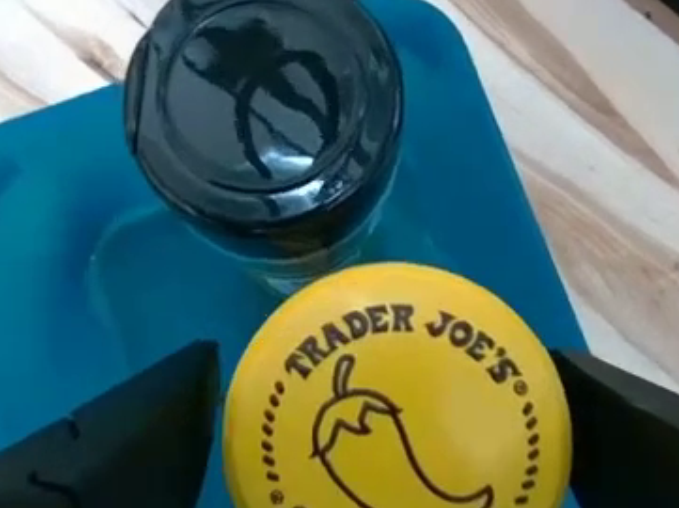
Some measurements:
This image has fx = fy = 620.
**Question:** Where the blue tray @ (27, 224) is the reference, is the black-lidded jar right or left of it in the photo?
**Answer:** right

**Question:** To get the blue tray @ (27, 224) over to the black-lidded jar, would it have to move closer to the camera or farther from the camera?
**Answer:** closer

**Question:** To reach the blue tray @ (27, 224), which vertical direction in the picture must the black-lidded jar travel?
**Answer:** down

